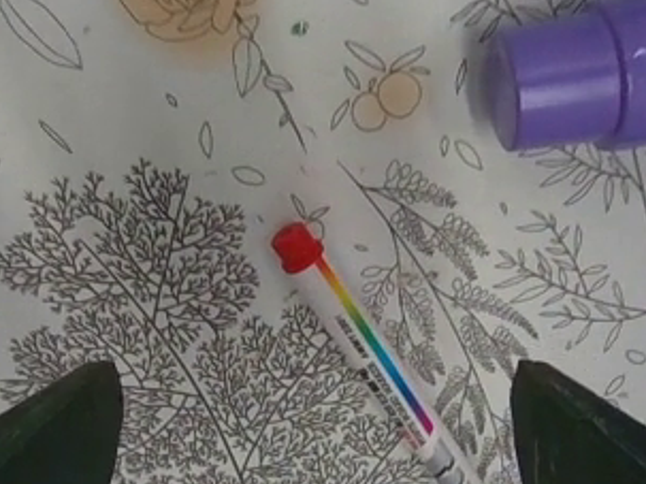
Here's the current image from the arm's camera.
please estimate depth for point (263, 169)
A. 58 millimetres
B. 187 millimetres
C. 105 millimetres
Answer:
B. 187 millimetres
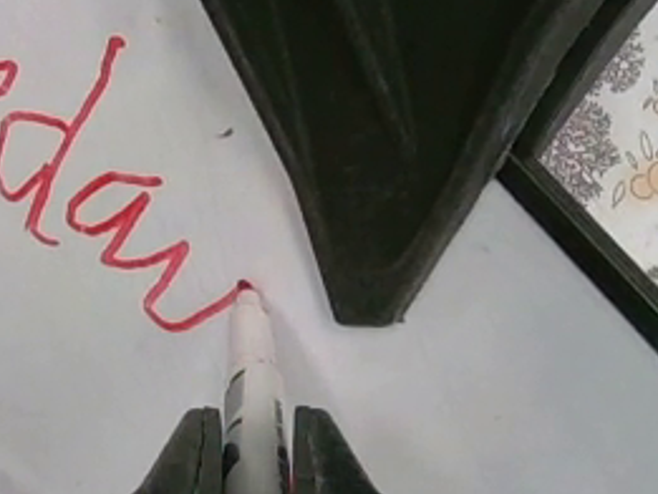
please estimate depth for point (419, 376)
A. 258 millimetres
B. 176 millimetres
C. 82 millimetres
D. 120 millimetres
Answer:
B. 176 millimetres
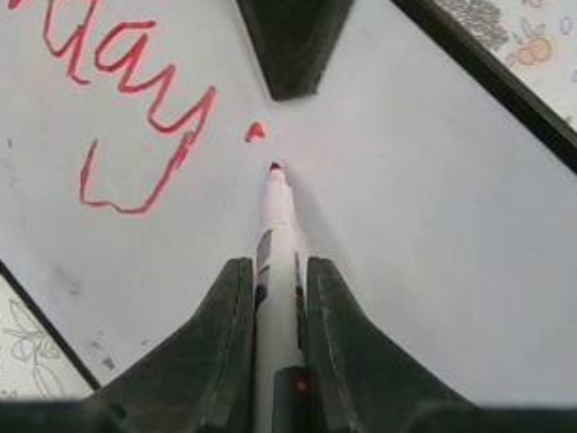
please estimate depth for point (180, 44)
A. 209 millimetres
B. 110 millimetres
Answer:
A. 209 millimetres
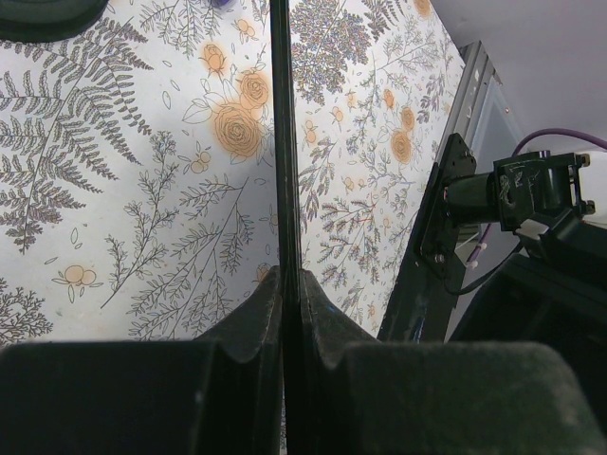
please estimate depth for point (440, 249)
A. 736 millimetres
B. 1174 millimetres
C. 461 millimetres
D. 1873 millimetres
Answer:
C. 461 millimetres
